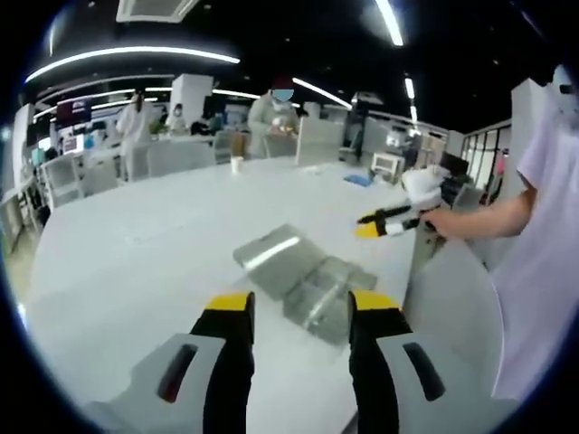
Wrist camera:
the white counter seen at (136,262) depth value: 0.32 m
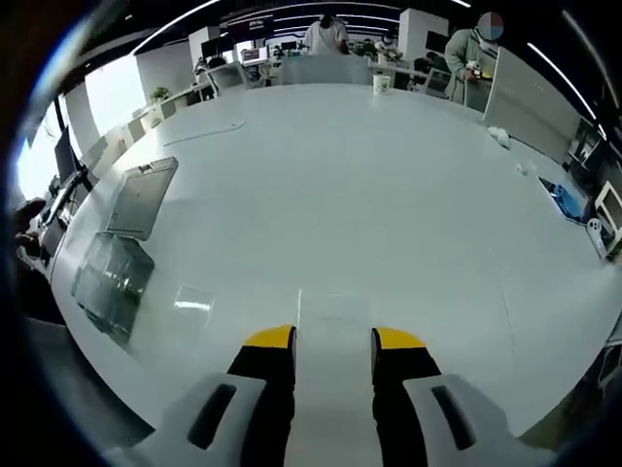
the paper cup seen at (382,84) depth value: 0.60 m
